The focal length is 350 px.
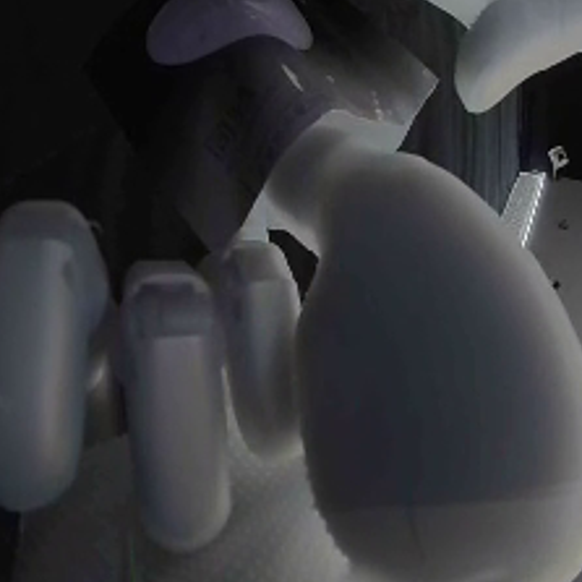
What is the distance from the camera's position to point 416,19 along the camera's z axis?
2.975ft

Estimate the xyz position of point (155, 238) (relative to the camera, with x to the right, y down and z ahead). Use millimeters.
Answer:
(-211, -61, 520)

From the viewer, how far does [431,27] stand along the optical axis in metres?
0.985

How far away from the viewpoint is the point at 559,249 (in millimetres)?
2006

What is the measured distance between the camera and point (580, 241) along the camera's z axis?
196.9 cm

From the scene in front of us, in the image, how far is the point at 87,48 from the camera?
1.203ft

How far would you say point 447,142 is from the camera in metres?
1.252

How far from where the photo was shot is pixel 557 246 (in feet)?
6.641

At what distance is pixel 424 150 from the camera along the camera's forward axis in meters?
1.104

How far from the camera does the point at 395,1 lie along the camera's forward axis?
2.646ft

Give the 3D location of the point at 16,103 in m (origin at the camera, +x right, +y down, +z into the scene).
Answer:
(-0.338, -0.169, 0.325)
